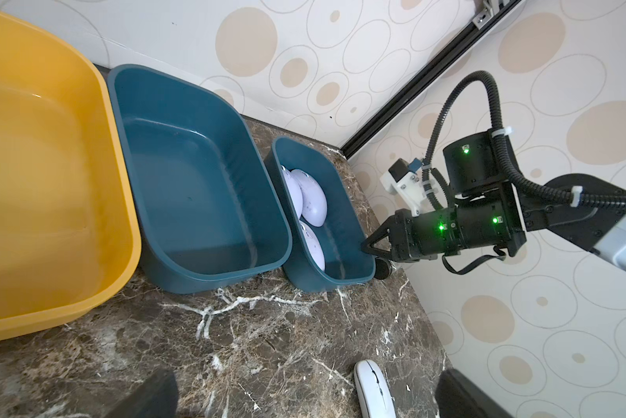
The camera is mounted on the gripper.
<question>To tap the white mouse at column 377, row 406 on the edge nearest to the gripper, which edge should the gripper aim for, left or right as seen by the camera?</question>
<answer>left</answer>
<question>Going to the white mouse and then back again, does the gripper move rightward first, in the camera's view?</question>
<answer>yes</answer>
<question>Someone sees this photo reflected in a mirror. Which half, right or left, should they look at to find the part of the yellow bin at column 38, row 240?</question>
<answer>right</answer>
